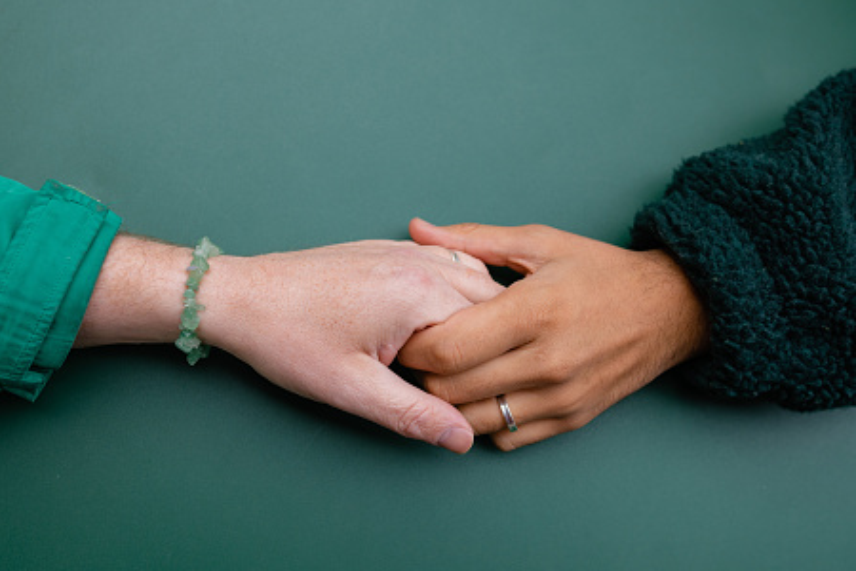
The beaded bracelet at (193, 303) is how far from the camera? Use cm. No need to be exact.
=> 43 cm
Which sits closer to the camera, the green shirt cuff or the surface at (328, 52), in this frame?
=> the green shirt cuff
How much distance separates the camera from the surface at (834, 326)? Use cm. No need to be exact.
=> 46 cm
